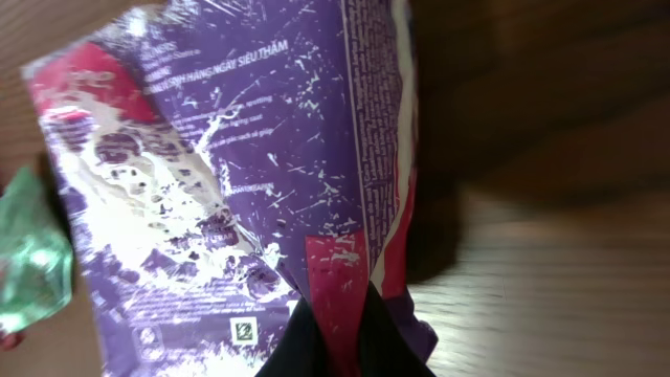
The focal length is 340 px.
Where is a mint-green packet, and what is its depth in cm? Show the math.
Position in the image: (36, 249)
Endpoints: (36, 178), (36, 320)
Size in pixels = 320 − 178 = 142 px
Real size ≈ 10.8 cm
Distance from the camera = focal length × real size ÷ size in pixels = 340 × 10.8 ÷ 142 = 25.9 cm
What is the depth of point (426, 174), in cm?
12.5
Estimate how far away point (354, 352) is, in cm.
7.2
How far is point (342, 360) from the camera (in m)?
0.072
